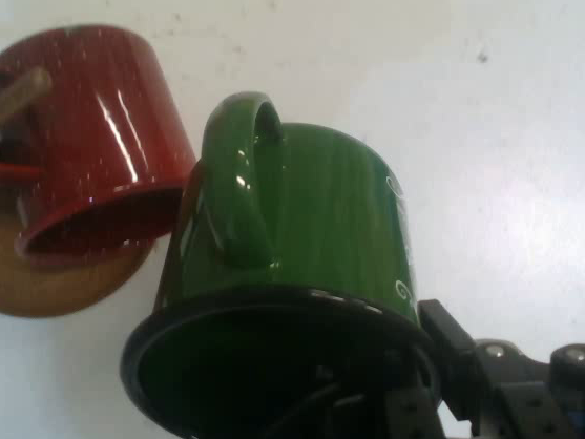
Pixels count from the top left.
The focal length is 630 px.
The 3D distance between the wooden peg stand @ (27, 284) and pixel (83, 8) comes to 7.0 inches.
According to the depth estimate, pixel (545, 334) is 15.1 inches from the camera.
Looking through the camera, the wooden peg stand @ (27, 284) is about 15.1 inches away.
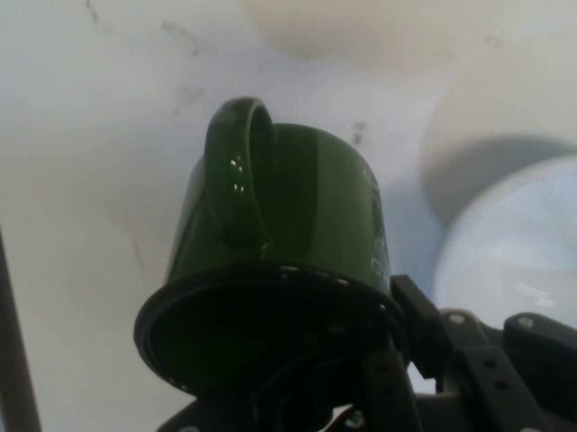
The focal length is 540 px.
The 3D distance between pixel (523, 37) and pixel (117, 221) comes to 11.5 inches.
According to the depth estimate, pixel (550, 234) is 12.6 inches from the camera.
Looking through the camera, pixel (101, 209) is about 15.8 inches away.
